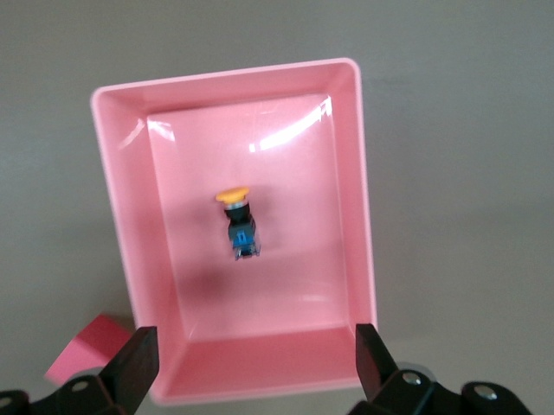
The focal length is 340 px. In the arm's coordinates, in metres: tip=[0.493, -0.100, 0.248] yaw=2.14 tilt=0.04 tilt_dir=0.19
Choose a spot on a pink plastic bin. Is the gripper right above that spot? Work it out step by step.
Pink plastic bin: pixel (260, 326)
Where the gripper would land: (271, 225)
Gap right in the image ≈ -0.016 m
Gap up in the image ≈ -0.137 m
Image right, in the arm's axes = (cos(yaw), sin(yaw)) = (cos(2.14), sin(2.14)) = (-0.539, 0.842)
Image up, in the arm's axes = (-sin(yaw), cos(yaw)) = (-0.842, -0.539)
Move = gap right × image right + gap up × image up = -0.016 × (-0.539, 0.842) + (-0.137) × (-0.842, -0.539) = (0.124, 0.060) m
New position = tip + move = (0.493, -0.100) + (0.124, 0.060) = (0.617, -0.040) m
Length of the move = √(0.124² + 0.060²) = 0.138 m
Lined up (within 0.02 m)? 0.138 ≥ 0.02, so no
